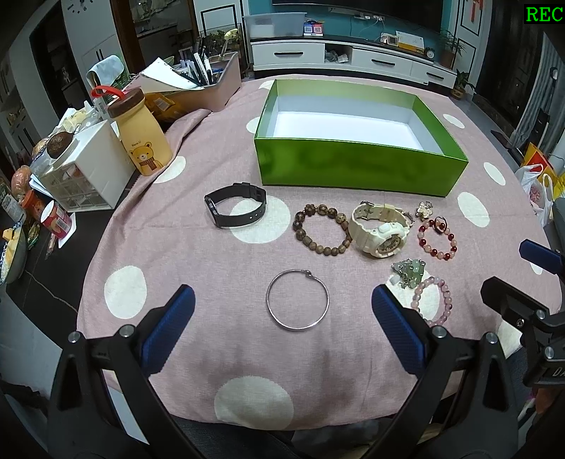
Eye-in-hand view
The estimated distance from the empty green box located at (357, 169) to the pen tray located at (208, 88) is 0.342m.
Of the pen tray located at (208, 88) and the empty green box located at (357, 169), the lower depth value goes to the empty green box.
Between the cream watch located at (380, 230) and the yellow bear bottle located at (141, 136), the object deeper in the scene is the yellow bear bottle.
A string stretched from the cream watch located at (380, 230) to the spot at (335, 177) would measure 0.093m.
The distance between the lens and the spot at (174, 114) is 0.376m.
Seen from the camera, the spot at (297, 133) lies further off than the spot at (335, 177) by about 0.086m.
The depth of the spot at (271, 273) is 0.213m.
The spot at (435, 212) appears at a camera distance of 0.245m.
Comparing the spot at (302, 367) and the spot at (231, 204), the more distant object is the spot at (231, 204).
